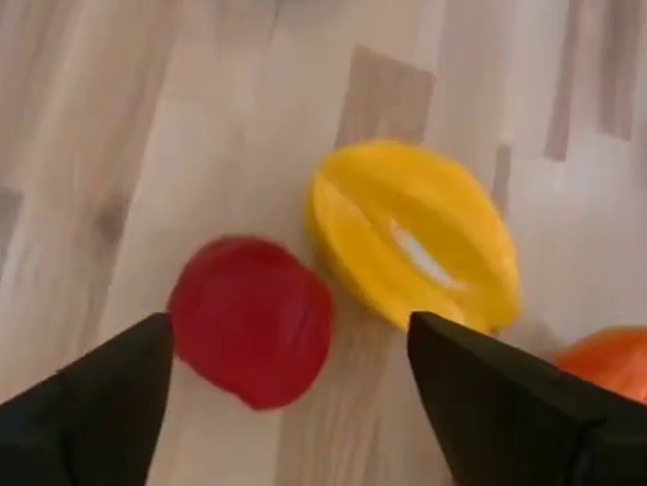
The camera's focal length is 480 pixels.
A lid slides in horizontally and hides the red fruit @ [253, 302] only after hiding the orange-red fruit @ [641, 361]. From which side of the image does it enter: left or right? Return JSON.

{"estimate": "right"}

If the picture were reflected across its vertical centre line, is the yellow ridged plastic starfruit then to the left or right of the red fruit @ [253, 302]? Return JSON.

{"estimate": "left"}

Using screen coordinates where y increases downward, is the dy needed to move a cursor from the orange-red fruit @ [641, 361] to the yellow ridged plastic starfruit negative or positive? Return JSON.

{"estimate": "negative"}

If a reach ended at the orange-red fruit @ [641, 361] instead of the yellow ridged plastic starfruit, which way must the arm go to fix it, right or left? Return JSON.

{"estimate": "left"}

